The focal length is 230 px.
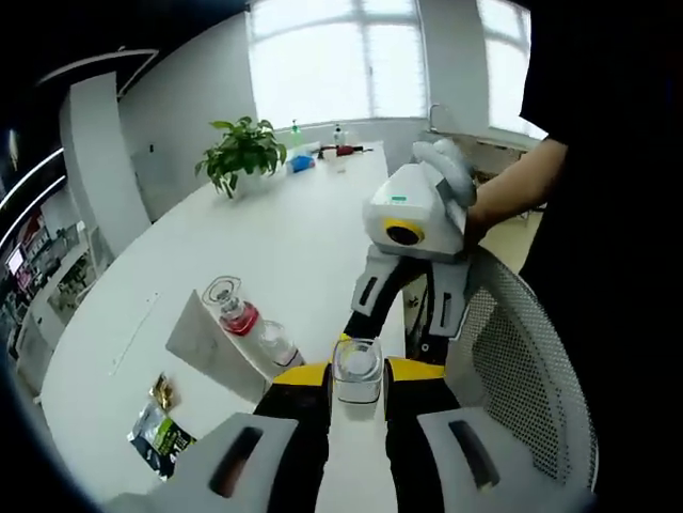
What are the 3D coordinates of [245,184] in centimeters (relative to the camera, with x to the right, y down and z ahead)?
(-42.3, -30.4, 85.6)

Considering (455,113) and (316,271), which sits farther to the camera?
(455,113)

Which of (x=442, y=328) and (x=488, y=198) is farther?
(x=488, y=198)

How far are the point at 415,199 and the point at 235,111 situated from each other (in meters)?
2.701

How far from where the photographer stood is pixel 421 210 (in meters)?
0.126

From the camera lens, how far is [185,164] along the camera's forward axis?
2262mm

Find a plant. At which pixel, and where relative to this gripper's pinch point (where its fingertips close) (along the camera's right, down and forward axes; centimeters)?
(240, 155), offset (-40.2, -43.7, 61.5)

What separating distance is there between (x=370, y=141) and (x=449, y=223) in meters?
2.229

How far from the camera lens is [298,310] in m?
0.378

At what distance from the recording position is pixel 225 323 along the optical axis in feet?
0.648

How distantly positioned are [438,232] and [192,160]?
3186mm

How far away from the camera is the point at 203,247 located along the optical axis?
59.1 centimetres

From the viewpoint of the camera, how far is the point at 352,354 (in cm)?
11.5

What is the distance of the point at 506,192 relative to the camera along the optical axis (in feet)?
0.638

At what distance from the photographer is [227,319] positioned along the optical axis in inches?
7.75

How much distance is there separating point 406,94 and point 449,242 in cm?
230.9

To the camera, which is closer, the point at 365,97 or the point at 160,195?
the point at 365,97

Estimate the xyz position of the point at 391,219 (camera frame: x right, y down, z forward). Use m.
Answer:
(0.028, -0.023, 0.138)
